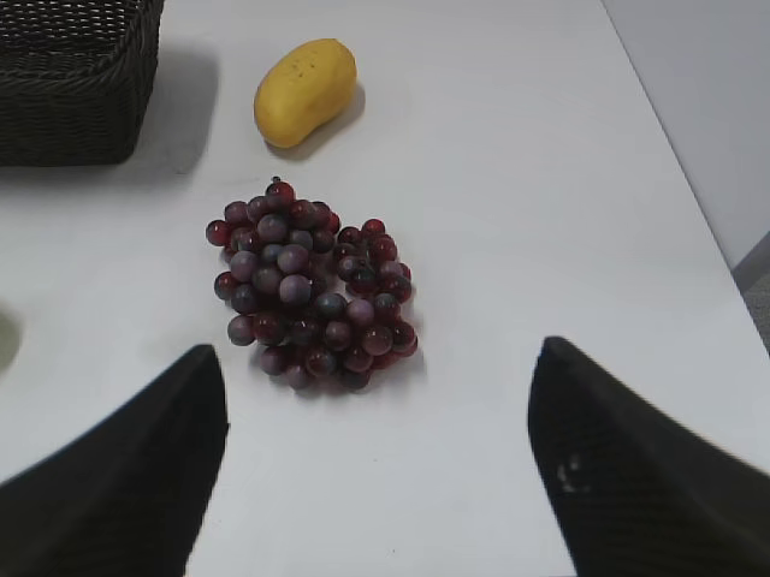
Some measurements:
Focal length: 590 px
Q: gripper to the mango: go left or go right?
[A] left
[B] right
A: A
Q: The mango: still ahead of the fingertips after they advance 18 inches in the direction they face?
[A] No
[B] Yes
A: A
